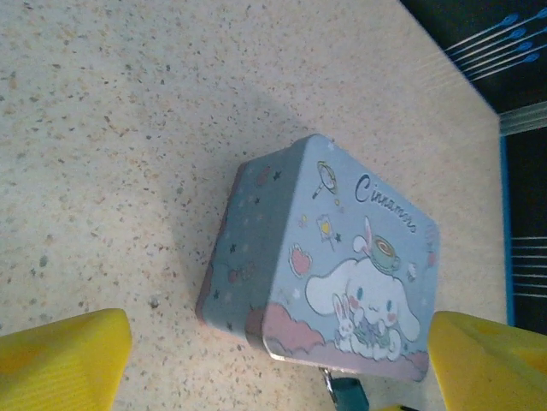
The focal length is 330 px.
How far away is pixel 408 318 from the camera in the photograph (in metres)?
0.245

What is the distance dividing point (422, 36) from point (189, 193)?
17.98 inches

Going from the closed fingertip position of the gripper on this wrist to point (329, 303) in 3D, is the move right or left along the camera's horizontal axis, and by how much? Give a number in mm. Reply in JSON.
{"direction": "right", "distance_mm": 31}

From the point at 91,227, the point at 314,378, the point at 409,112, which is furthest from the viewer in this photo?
the point at 409,112

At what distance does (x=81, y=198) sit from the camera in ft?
0.603

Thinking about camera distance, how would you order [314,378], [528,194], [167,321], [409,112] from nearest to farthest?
1. [167,321]
2. [314,378]
3. [409,112]
4. [528,194]

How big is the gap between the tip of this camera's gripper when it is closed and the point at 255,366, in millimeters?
173

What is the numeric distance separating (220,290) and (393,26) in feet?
1.371

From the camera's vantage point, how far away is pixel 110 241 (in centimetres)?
19.1

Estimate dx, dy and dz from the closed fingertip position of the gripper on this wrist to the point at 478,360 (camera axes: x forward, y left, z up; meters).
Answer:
(-0.021, -0.044, 0.000)

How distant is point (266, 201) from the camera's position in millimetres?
204

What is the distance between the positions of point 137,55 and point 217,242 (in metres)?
0.133

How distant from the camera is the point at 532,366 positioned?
0.063m

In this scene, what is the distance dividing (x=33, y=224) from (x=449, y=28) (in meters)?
0.608

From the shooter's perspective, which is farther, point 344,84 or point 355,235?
point 344,84

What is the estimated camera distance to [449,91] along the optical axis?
1.752 ft

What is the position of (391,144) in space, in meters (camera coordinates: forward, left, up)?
(0.401, -0.143, 0.073)

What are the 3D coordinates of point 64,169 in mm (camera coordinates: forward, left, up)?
(180, 114, 19)

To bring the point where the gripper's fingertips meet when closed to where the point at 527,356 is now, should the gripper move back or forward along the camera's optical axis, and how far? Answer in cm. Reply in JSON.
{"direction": "back", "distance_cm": 2.4}

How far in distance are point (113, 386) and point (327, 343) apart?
129mm

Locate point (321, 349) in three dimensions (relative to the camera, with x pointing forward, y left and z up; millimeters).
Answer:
(185, -27, -81)

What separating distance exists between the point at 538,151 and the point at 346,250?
2.318 ft

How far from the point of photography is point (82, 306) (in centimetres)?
17.8

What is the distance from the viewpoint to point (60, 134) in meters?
0.180

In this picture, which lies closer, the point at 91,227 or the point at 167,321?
the point at 91,227

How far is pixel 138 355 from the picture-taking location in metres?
0.193

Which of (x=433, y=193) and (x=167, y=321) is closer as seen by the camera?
(x=167, y=321)
